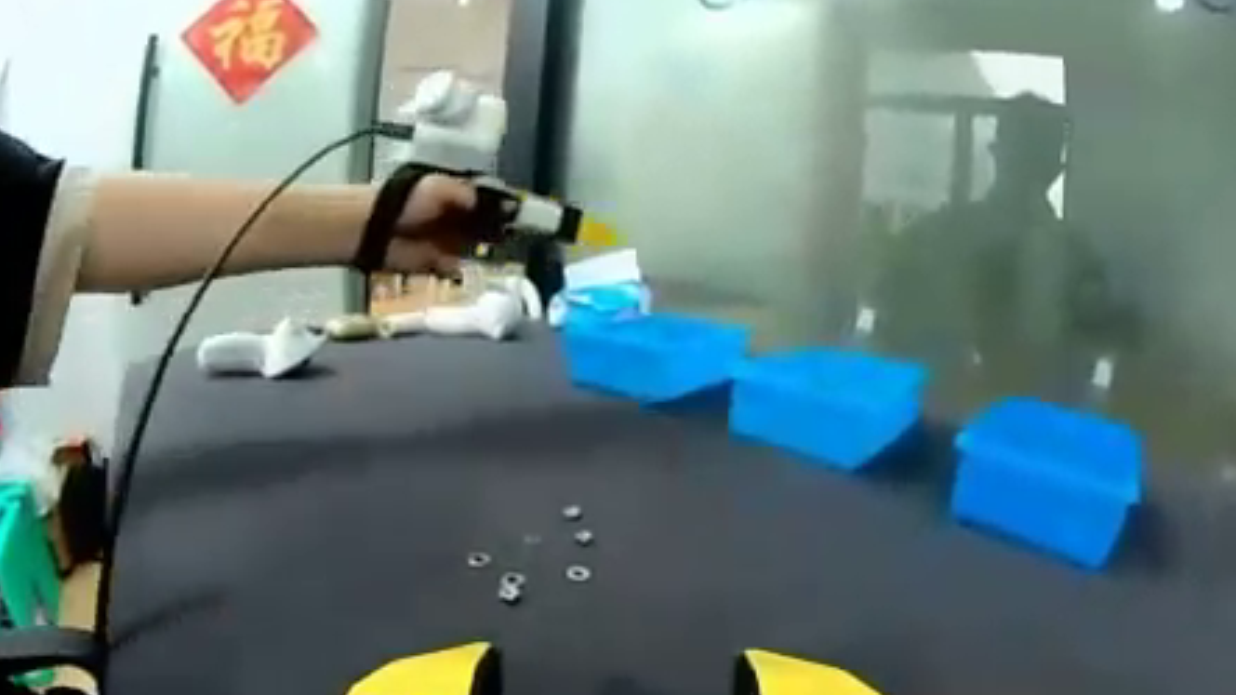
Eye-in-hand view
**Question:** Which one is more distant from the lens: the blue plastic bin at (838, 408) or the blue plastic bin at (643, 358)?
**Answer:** The blue plastic bin at (643, 358).

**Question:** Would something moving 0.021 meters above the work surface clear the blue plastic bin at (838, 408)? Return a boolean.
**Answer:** False

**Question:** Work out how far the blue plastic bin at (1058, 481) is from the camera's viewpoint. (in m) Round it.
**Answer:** Around 0.26 meters.

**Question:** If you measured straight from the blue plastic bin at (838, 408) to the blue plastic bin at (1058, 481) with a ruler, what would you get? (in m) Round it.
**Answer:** Around 0.16 meters.

